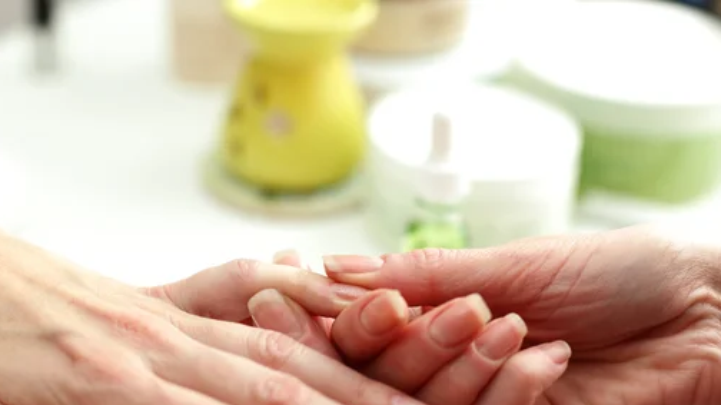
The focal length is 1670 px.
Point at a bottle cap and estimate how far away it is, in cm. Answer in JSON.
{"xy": [444, 166], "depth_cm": 78.1}
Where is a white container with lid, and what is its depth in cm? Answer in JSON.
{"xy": [492, 159], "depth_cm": 82.5}
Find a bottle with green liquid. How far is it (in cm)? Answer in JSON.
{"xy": [438, 195], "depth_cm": 78.5}
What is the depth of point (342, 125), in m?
0.878
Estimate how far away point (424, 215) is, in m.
0.821
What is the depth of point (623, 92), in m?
0.864
